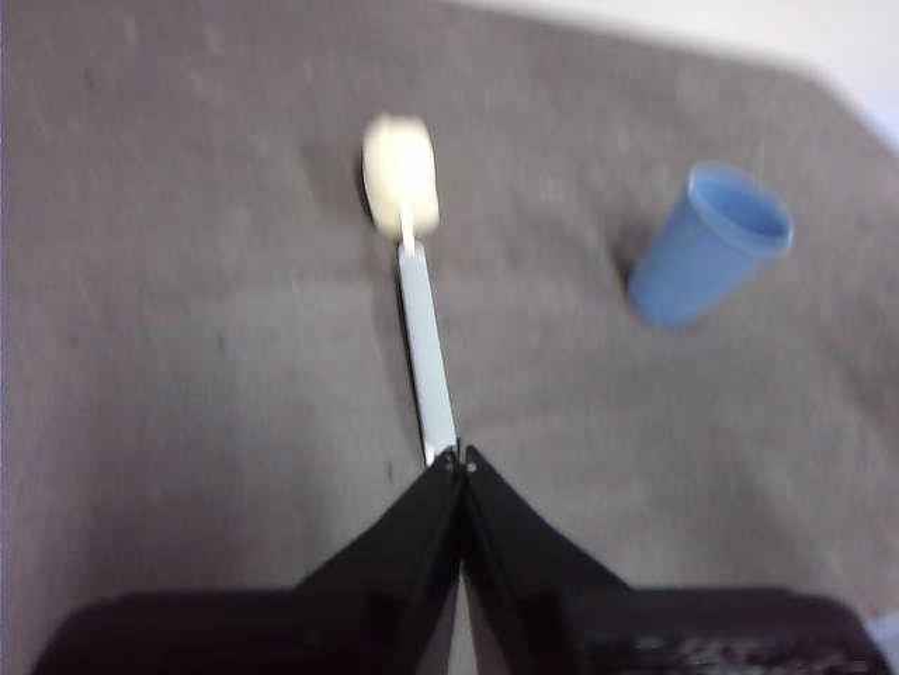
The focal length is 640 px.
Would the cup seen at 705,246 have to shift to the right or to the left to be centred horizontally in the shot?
left
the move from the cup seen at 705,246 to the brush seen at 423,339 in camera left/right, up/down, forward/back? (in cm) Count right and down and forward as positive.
-19.3, 6.4, -4.9
